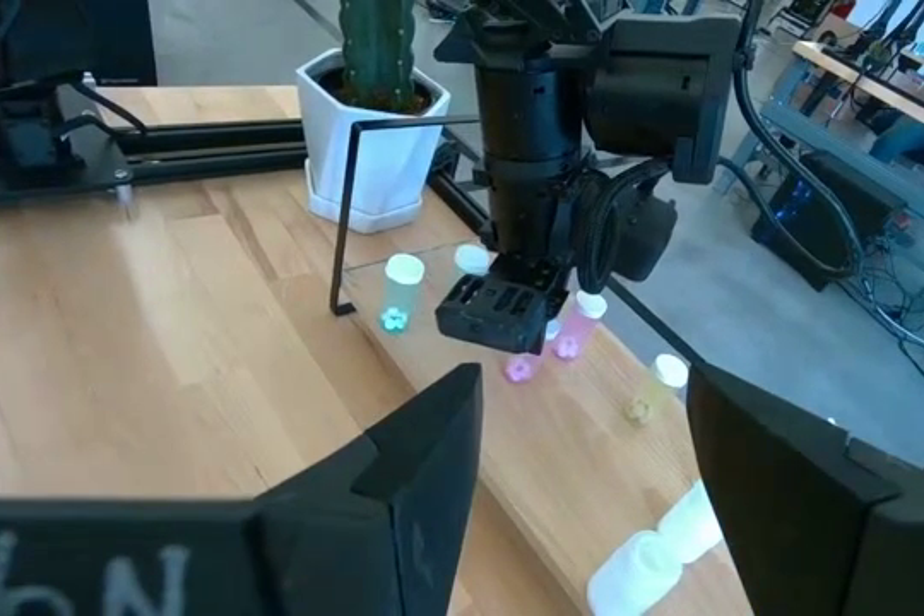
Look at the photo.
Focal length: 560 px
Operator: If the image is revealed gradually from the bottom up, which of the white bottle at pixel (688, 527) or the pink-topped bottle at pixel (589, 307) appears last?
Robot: The pink-topped bottle
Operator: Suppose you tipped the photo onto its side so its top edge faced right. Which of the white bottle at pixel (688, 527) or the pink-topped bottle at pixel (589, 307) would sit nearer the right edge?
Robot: The pink-topped bottle
